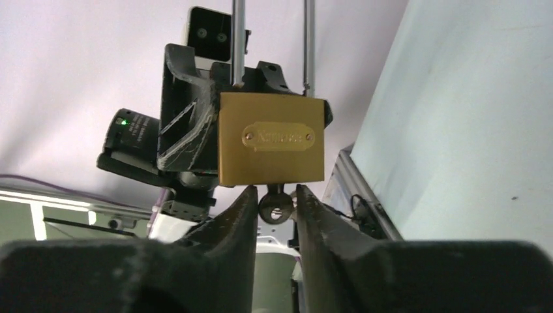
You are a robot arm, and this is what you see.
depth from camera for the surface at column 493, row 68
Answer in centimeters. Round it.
32 centimeters.

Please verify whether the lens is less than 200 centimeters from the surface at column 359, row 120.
Yes.

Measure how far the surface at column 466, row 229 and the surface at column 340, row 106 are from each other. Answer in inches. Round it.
18 inches.

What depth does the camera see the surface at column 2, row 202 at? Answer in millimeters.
754 millimeters.

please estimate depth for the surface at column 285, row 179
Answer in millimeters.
138 millimeters.

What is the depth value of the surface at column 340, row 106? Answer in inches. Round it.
28 inches.

